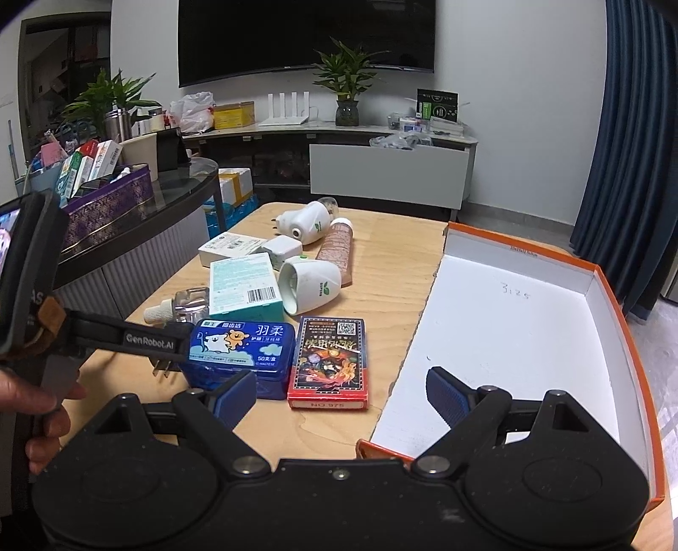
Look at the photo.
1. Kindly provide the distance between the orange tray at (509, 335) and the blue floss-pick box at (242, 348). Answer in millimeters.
Around 252 millimeters, point to point.
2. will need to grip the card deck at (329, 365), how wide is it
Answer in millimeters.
That'd be about 58 millimeters.
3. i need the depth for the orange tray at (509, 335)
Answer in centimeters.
Maybe 28.7 centimeters.
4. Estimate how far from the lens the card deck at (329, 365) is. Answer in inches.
About 9.4 inches.
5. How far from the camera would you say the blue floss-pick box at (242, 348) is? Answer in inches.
9.2 inches, roughly.
